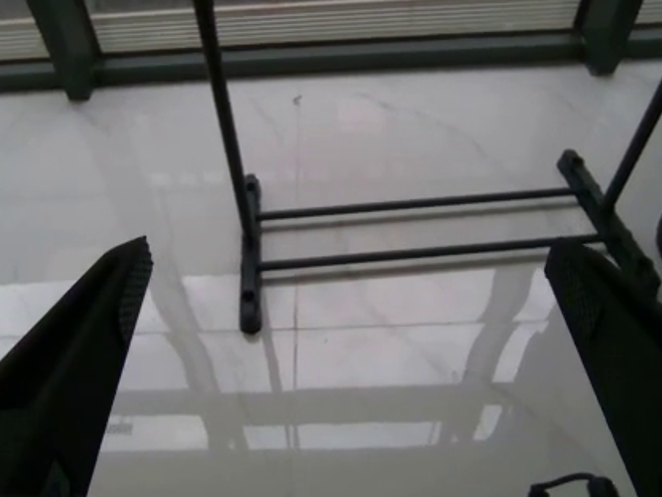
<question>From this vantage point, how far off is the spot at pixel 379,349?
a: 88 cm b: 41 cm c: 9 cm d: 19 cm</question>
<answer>a: 88 cm</answer>
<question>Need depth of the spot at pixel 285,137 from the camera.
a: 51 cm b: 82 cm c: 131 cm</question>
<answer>c: 131 cm</answer>
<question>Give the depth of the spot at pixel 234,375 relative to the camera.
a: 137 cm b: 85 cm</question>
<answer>b: 85 cm</answer>
